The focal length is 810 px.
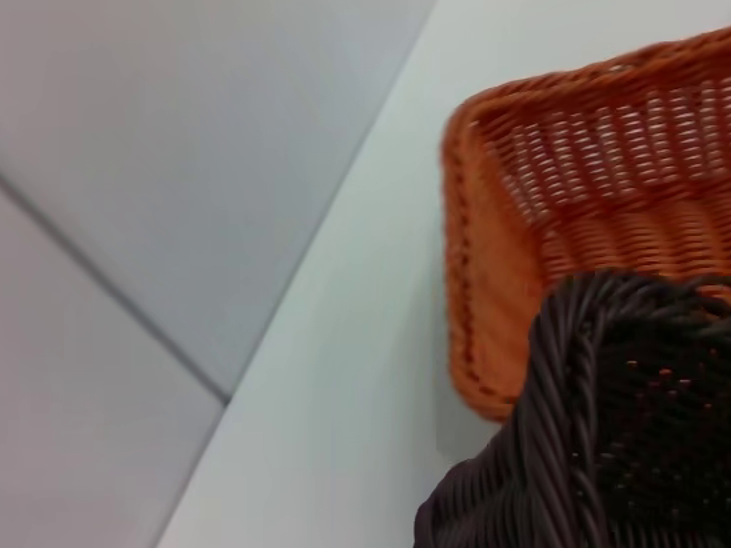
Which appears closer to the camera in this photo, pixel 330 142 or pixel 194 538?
pixel 194 538

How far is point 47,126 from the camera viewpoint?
408 mm

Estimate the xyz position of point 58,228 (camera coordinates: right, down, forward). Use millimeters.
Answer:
(-159, -23, 420)

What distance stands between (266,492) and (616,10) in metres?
0.437

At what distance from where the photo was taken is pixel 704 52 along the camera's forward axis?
0.450 meters

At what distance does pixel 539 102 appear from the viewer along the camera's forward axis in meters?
0.481

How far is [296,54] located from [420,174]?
0.127 m

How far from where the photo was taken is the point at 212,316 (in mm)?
527

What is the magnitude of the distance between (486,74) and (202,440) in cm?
35.4

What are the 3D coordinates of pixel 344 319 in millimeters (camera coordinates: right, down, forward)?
(-14, 31, 560)

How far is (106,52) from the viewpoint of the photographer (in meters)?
0.433

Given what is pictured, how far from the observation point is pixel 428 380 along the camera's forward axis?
19.87 inches

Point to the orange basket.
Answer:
(628, 183)

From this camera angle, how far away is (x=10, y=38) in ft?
1.263

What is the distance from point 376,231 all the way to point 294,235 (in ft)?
0.201

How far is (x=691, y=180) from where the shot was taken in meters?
0.478

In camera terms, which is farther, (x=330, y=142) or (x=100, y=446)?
(x=330, y=142)
